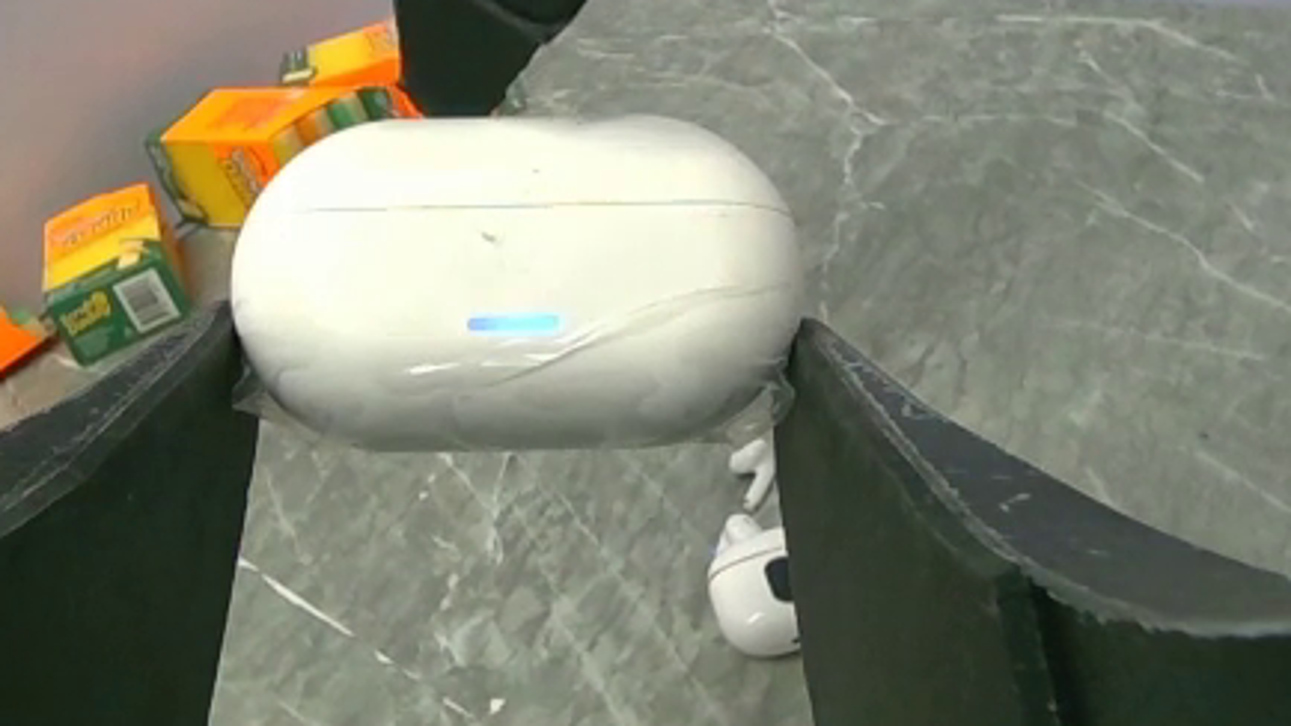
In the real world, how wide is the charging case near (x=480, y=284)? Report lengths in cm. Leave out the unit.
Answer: 3.8
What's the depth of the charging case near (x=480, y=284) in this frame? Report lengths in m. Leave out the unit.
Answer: 0.127
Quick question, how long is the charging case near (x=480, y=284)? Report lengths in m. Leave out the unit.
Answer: 0.064
